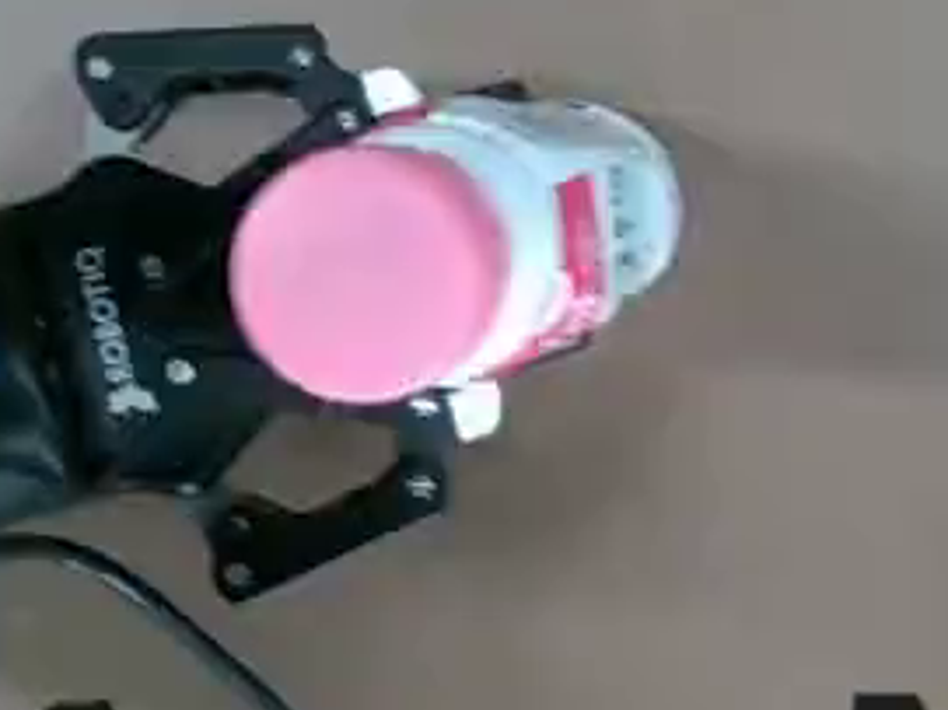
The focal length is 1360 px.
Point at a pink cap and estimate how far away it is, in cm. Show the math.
Pixel: (369, 253)
Edges: (232, 276), (508, 276)
Span in the image = 508 - 232 = 276 px
Real span ≈ 4.2 cm
Distance from the camera = focal length * real span / span in the image = 1360 * 4.2 / 276 = 20.7 cm
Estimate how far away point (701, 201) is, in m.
0.40
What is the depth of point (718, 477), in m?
0.41
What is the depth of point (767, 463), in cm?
40.4
